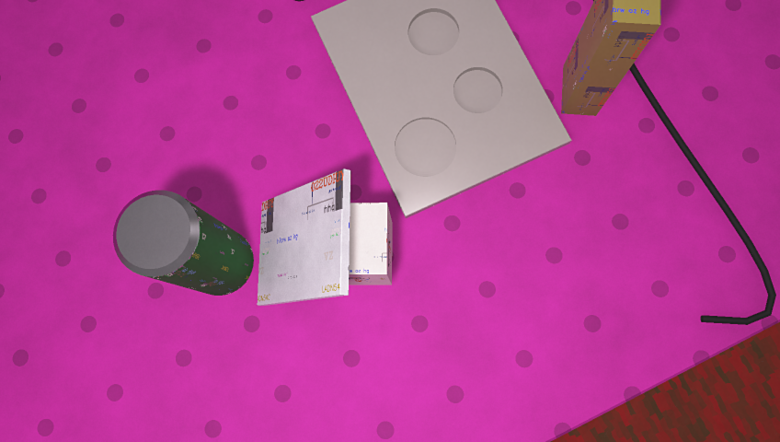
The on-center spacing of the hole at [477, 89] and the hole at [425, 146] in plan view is 0.06 meters.
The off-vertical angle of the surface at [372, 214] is 90°.
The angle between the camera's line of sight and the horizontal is 78°.
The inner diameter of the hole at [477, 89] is 0.04 meters.
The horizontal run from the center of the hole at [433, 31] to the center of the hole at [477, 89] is 0.06 meters.
